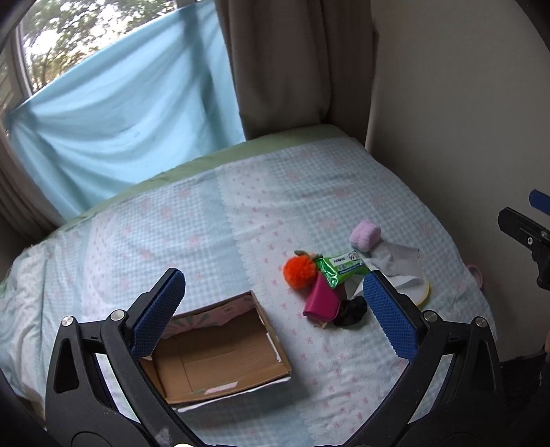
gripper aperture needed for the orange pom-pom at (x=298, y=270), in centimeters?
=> Just about 7.0 cm.
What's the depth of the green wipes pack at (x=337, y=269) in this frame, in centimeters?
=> That's 40.8 cm.
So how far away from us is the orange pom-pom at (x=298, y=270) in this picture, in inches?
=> Somewhere near 16.4 in.
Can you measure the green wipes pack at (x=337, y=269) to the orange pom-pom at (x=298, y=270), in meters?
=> approx 0.079 m
